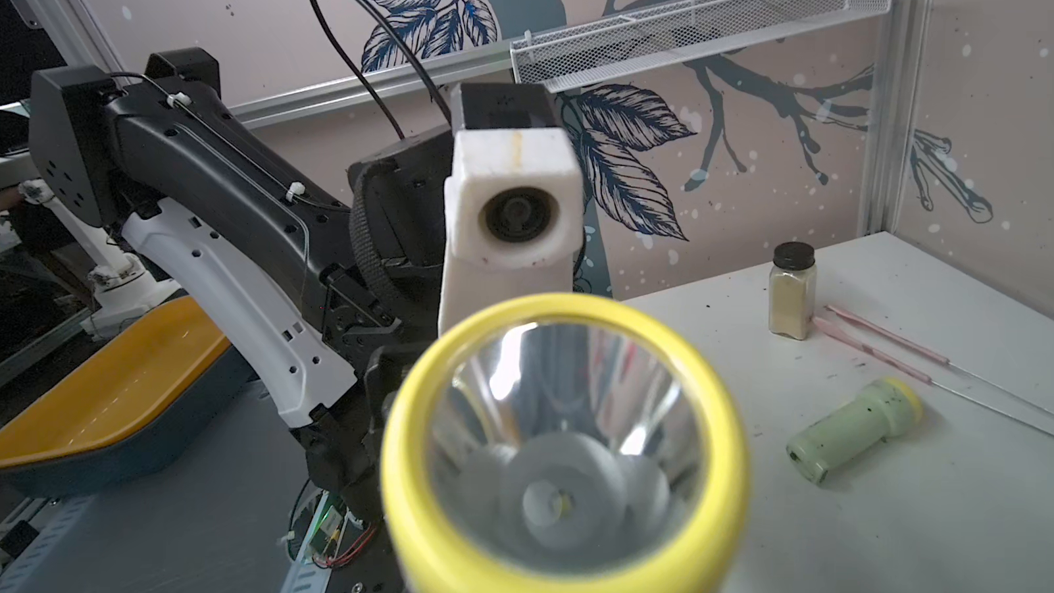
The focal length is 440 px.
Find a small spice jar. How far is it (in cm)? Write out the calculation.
Location: (793, 276)
Edge pixels: (789, 337), (794, 242)
Size in pixels = √((794 − 789)² + (337 − 242)²) = 95 px
Real size ≈ 11.1 cm
Distance from the camera = focal length × real size / size in pixels = 440 × 11.1 / 95 = 51.4 cm
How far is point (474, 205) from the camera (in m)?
0.11
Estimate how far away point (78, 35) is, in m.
0.51
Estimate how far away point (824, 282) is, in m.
0.63
